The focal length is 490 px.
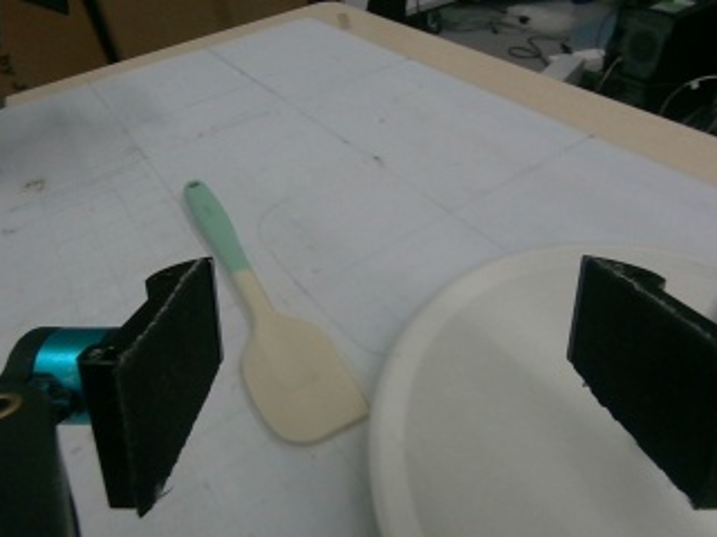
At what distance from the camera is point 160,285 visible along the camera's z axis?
0.087 m

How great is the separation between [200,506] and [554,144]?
0.296 metres

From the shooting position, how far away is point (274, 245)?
0.279 meters

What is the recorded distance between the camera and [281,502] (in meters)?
0.174

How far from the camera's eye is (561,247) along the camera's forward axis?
243 mm

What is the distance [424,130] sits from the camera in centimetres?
35.7

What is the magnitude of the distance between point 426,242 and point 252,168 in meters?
0.146

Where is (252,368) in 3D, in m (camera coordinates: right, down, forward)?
(-0.048, 0.045, 0.217)

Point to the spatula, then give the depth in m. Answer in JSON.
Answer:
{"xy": [263, 325], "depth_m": 0.234}

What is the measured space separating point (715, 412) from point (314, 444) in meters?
0.148

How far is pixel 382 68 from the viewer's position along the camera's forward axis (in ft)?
1.467

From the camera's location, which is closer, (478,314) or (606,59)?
(478,314)

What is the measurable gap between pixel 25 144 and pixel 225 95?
6.81 inches

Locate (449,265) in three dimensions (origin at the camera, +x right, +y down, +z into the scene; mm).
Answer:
(47, -2, 254)

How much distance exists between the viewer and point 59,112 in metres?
0.441

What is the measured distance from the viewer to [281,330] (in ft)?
0.757

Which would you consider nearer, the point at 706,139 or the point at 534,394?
the point at 534,394

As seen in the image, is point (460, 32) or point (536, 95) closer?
point (536, 95)
